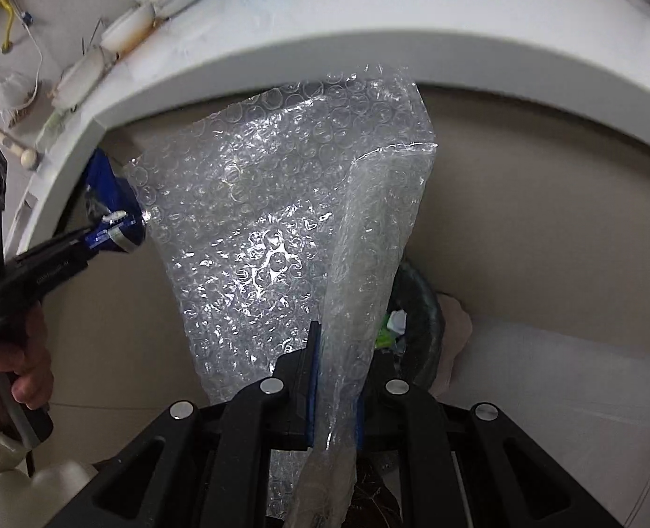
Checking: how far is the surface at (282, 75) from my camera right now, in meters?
0.171
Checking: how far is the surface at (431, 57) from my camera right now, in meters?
0.120
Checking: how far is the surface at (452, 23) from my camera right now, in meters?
0.099
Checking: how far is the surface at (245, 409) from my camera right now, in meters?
0.068
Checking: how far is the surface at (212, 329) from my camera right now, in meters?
0.134
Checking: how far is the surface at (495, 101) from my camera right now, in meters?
0.143
